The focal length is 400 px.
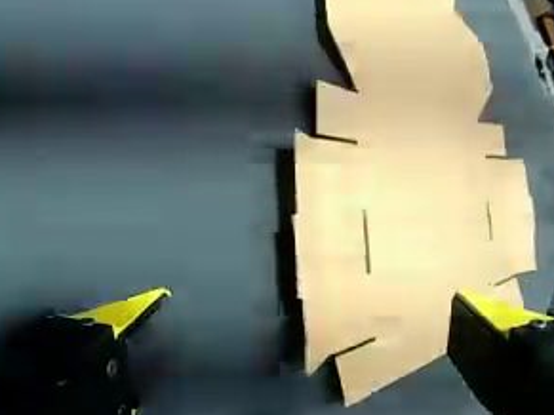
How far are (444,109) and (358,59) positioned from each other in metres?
0.12

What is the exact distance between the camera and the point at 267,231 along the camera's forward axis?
8.96 inches

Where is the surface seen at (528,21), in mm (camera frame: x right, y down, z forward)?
(2321, -1668, 2899)

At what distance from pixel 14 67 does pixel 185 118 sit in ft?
0.31

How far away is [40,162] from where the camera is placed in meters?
0.16

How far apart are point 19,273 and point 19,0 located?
0.13 metres

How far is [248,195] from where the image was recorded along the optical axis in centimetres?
22.3

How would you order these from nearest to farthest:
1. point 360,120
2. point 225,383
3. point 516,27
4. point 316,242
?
point 225,383 → point 316,242 → point 360,120 → point 516,27

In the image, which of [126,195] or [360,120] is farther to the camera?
[360,120]

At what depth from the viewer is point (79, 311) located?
0.538 feet

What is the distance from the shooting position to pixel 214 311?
0.20 metres

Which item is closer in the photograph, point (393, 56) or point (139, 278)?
point (139, 278)

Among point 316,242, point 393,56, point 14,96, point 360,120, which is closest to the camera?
point 14,96

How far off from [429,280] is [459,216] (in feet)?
0.25

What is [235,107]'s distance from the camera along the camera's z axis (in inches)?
8.77

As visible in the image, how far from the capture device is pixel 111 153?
181 millimetres

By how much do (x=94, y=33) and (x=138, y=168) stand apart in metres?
0.07

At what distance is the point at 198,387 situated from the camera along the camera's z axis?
0.634 feet

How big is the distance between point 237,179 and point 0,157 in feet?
0.41

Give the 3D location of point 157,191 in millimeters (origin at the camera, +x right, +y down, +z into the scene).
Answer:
(-59, -7, 193)

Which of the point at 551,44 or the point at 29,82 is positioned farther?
the point at 551,44

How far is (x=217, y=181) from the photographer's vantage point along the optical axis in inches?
8.39

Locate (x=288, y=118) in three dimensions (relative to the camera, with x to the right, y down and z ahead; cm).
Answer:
(0.7, -5.5, 24.4)
